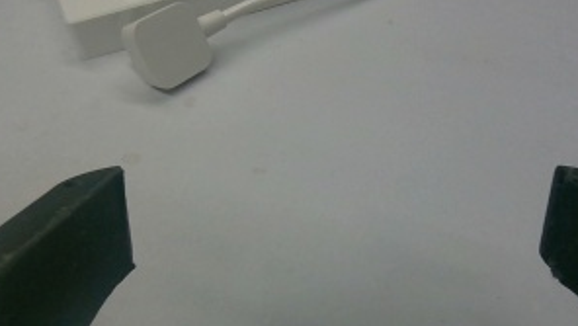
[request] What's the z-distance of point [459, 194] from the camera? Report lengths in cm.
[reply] Maybe 18.0cm.
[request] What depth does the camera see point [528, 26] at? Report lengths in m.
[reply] Close to 0.259m.
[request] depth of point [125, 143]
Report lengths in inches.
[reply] The camera is 7.8in from point [125, 143].
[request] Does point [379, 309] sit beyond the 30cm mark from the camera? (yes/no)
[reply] No.
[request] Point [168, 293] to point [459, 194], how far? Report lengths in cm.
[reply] 12.3cm
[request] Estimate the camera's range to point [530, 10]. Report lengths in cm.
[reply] Roughly 27.0cm.
